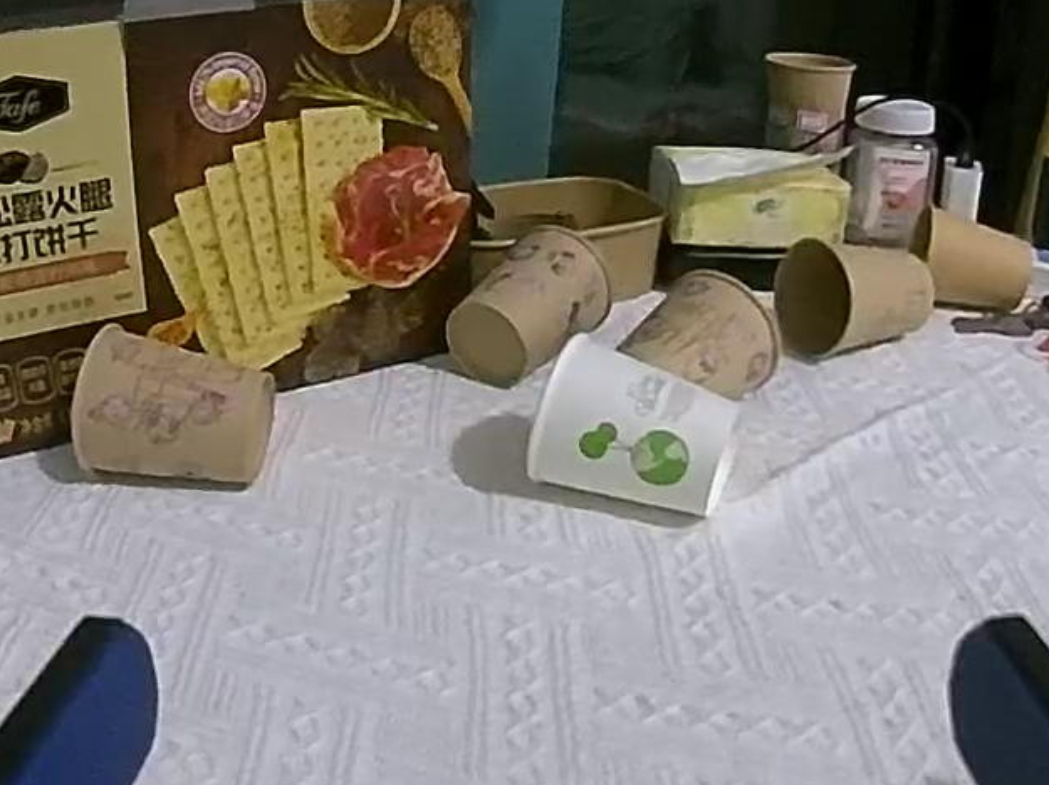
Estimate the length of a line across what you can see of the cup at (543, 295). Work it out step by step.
True span ≈ 10.4 cm
Endpoints: (467, 372), (593, 246)
Apparent span = √((593 - 467)² + (372 - 246)²) = 178 px
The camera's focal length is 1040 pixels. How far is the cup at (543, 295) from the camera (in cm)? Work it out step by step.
Distance = focal length · true span / apparent span = 1040 · 10.4 / 178 = 60.8 cm
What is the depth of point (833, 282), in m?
0.618
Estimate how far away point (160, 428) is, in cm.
44.9
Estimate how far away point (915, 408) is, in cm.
56.5
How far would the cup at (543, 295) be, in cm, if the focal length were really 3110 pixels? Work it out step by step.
Distance = focal length · true span / apparent span = 3110 · 10.4 / 178 = 181.7 cm
